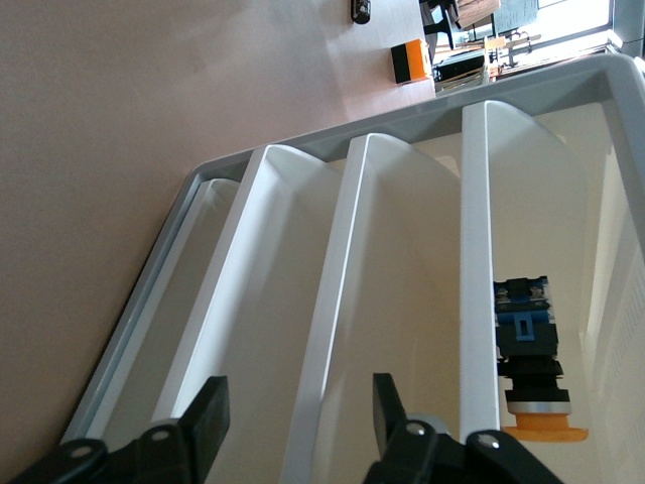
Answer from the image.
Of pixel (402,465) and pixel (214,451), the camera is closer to pixel (402,465).
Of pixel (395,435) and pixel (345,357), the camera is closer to pixel (395,435).
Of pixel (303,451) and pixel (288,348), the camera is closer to pixel (303,451).
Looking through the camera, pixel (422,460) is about 9.7 centimetres away.
